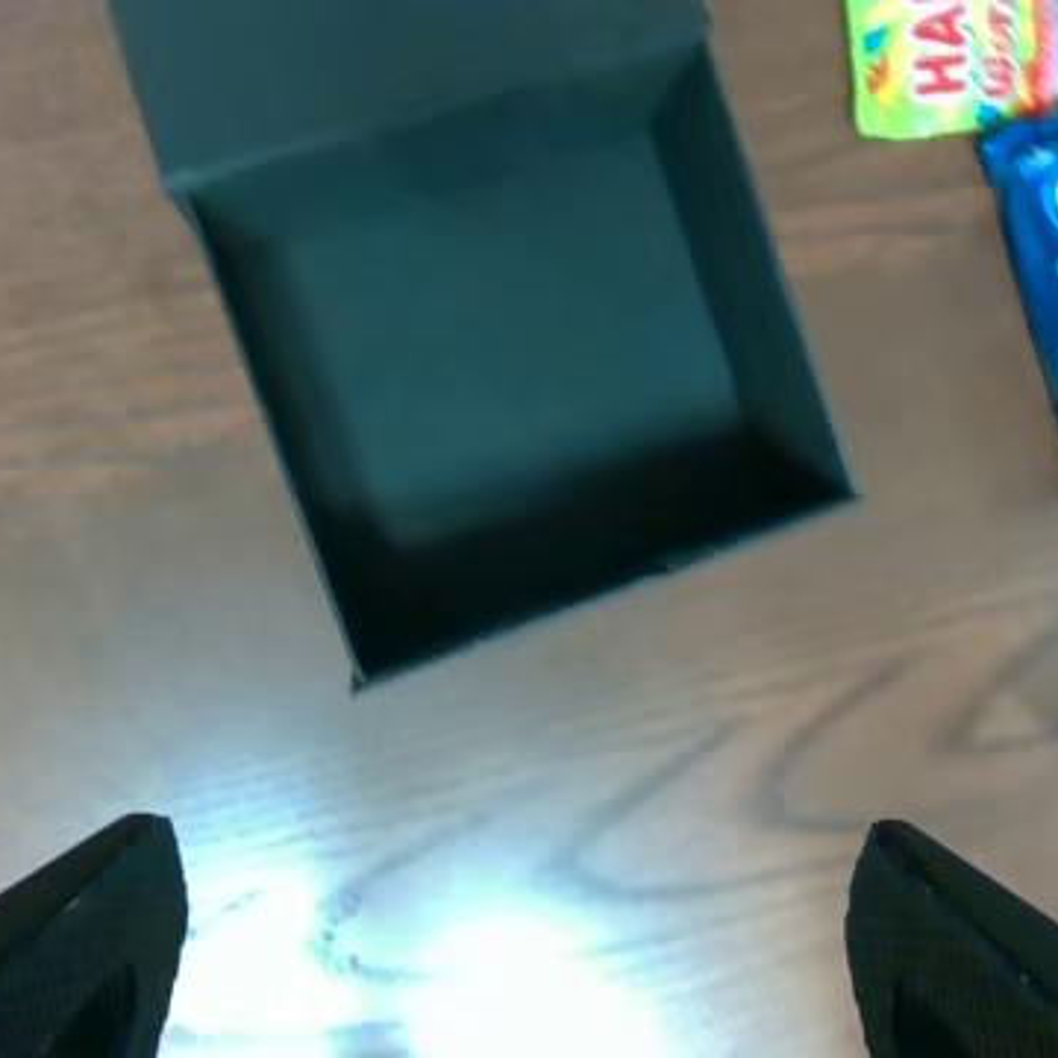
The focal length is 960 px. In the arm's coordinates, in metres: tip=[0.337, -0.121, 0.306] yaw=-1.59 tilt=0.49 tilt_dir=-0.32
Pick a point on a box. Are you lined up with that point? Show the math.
Box: pixel (459, 177)
Where the gripper would land: (392, 613)
Error right in the picture ≈ 0.025 m
Error up in the picture ≈ 0.183 m
Picture right, in the arm's axes = (cos(yaw), sin(yaw)) = (cos(-1.59), sin(-1.59)) = (-0.019, -1.000)
Picture up, in the arm's axes = (-sin(yaw), cos(yaw)) = (1.000, -0.019)
Move = error right × picture right + error up × picture up = 0.025 × (-0.019, -1.000) + 0.183 × (1.000, -0.019) = (0.183, -0.028) m
New position = tip + move = (0.337, -0.121) + (0.183, -0.028) = (0.520, -0.149) m
Length of the move = √(0.183² + (-0.028)²) = 0.185 m
Lined up (within 0.02 m)? 0.185 ≥ 0.02, so no
